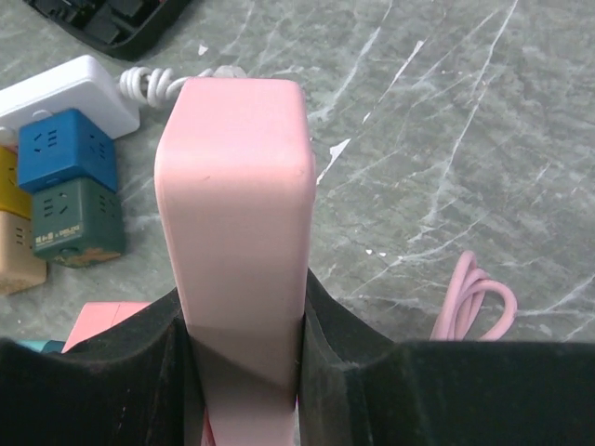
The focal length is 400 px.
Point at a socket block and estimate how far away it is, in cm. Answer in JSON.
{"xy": [77, 211], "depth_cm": 32.2}
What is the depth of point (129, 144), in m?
0.397
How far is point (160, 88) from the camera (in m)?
0.343
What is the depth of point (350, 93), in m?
0.358
